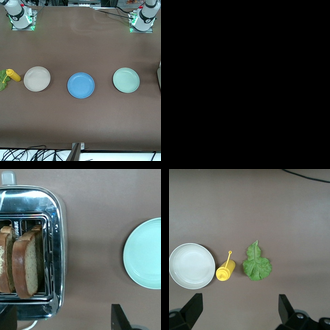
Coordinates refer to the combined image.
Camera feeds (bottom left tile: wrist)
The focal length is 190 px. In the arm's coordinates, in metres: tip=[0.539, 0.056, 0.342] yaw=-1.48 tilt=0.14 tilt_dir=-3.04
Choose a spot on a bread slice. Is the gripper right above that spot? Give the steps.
Bread slice: pixel (27, 264)
Going straight down, the gripper lands at: (71, 234)
Offset right in the image ~ -0.065 m
Offset up in the image ~ -0.004 m
Image right, in the arm's axes = (cos(yaw), sin(yaw)) = (cos(-1.48), sin(-1.48)) = (0.091, -0.996)
Image up, in the arm's axes = (-sin(yaw), cos(yaw)) = (0.996, 0.091)
Move = offset right * image right + offset up * image up = -0.065 * (0.091, -0.996) + (-0.004) * (0.996, 0.091) = (-0.010, 0.064) m
Goal = tip + move = (0.539, 0.056) + (-0.010, 0.064) = (0.529, 0.120) m
Distance to move = sqrt((-0.010)**2 + 0.064**2) = 0.065 m
Lined up (within 0.02 m)? 0.065 >= 0.02, so no
